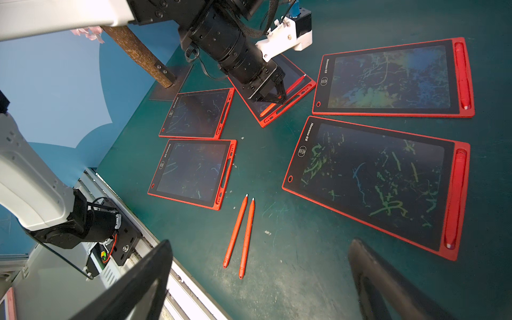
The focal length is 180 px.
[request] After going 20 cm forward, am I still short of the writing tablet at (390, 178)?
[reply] no
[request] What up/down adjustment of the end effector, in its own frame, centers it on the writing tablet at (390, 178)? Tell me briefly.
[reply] Shift 6.5 cm down.
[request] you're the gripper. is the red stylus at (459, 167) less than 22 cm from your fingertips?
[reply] no
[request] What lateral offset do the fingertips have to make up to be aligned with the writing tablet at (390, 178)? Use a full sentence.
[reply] Laterally, the writing tablet at (390, 178) lies away from the gripper tips by 19.4 cm right.
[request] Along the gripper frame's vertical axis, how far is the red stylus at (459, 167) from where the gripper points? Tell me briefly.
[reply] It's 3.8 cm down.
